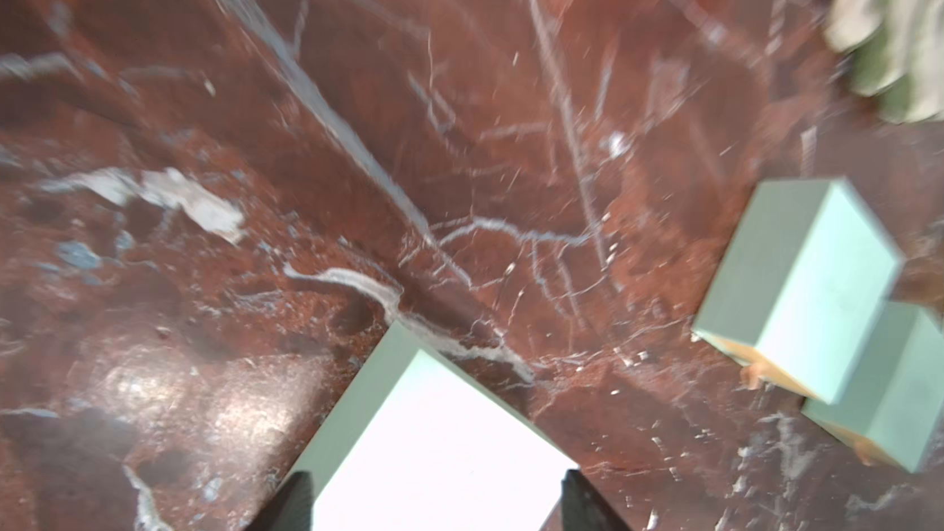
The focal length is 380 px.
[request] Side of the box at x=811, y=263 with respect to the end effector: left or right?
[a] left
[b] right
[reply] [b] right
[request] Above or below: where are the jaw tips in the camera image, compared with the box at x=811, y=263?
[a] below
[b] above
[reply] [a] below
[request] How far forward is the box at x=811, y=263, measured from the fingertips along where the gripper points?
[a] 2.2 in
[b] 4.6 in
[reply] [b] 4.6 in
